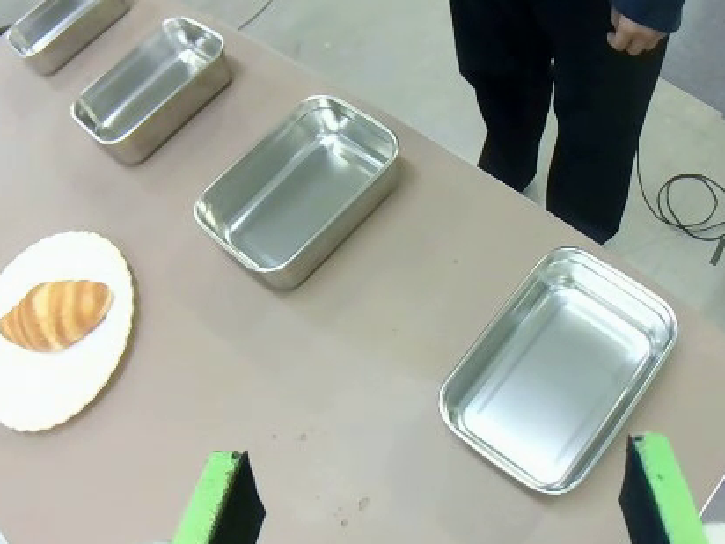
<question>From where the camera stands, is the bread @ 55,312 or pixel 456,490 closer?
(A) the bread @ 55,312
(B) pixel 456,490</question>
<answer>B</answer>
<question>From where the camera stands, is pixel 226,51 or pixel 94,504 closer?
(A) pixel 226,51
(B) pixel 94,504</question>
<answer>B</answer>
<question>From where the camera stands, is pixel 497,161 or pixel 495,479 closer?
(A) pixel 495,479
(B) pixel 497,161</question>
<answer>A</answer>
